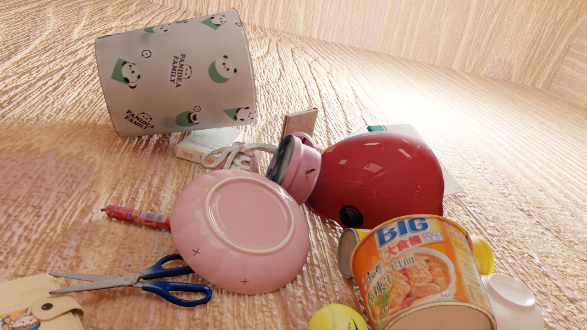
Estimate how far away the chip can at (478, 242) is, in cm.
59.7
